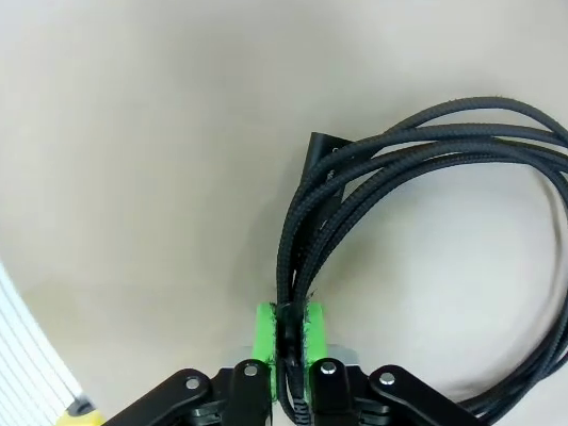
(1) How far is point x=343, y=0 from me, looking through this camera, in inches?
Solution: About 5.5 inches from the camera.
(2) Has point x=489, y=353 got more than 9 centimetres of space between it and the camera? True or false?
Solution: true
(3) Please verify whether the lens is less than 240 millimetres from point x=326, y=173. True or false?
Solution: true
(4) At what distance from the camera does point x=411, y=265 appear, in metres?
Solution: 0.163 metres from the camera.
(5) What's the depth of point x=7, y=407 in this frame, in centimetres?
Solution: About 41.7 centimetres.
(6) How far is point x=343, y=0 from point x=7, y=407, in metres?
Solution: 0.643 metres or so.
